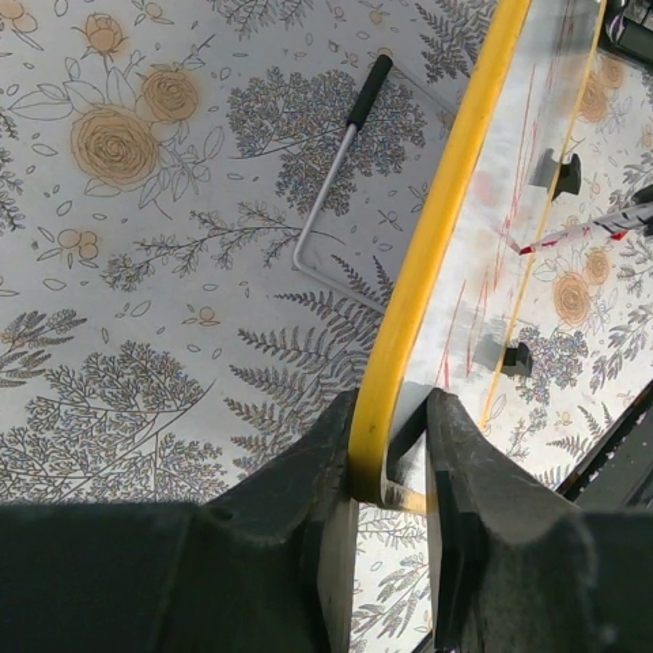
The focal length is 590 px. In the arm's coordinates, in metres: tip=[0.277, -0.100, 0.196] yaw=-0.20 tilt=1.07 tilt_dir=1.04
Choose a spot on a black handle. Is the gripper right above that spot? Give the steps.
Black handle: pixel (382, 64)
Going straight down, the gripper lands at: (219, 399)
Error right in the picture ≈ 0.090 m
Error up in the picture ≈ 0.210 m
Picture right, in the arm's axes = (cos(yaw), sin(yaw)) = (cos(-0.20), sin(-0.20)) = (0.980, -0.199)
Picture up, in the arm's axes = (-sin(yaw), cos(yaw)) = (0.199, 0.980)
Move = error right × picture right + error up × picture up = 0.090 × (0.980, -0.199) + 0.210 × (0.199, 0.980) = (0.130, 0.188) m
New position = tip + move = (0.277, -0.100) + (0.130, 0.188) = (0.407, 0.088) m
Length of the move = √(0.130² + 0.188²) = 0.229 m
Lined up (within 0.02 m)? 0.229 ≥ 0.02, so no
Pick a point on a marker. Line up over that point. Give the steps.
Marker: pixel (640, 216)
Going straight down, the gripper lands at: (219, 399)
Error right in the picture ≈ 0.148 m
Error up in the picture ≈ 0.084 m
Picture right, in the arm's axes = (cos(yaw), sin(yaw)) = (cos(-0.20), sin(-0.20)) = (0.980, -0.199)
Picture up, in the arm's axes = (-sin(yaw), cos(yaw)) = (0.199, 0.980)
Move = error right × picture right + error up × picture up = 0.148 × (0.980, -0.199) + 0.084 × (0.199, 0.980) = (0.162, 0.053) m
New position = tip + move = (0.277, -0.100) + (0.162, 0.053) = (0.439, -0.047) m
Length of the move = √(0.162² + 0.053²) = 0.170 m
Lined up before the move (within 0.02 m)? 0.170 ≥ 0.02, so no
